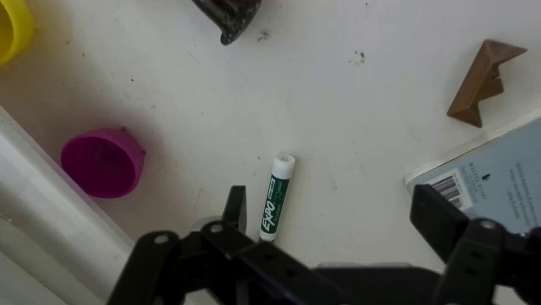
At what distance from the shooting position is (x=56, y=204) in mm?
220

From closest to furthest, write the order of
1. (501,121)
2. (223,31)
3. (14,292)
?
1. (223,31)
2. (14,292)
3. (501,121)

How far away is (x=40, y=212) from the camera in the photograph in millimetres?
222

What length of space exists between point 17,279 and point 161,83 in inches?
7.27

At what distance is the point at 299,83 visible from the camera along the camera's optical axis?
0.828ft

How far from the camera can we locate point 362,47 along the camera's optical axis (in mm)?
239

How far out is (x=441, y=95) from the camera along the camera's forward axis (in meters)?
0.256

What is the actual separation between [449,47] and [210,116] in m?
0.197

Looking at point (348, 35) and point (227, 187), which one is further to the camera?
point (227, 187)

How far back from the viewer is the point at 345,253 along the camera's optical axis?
0.343 m

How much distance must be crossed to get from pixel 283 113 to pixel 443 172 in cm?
15.5

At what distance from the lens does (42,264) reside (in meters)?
0.242

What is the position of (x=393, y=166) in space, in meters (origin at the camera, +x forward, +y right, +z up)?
(0.289, 0.112, -0.011)

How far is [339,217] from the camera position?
1.044 feet

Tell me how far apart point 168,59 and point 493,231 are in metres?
0.231

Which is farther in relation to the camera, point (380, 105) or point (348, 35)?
point (380, 105)

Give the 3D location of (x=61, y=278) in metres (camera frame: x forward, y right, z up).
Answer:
(0.250, -0.170, -0.100)
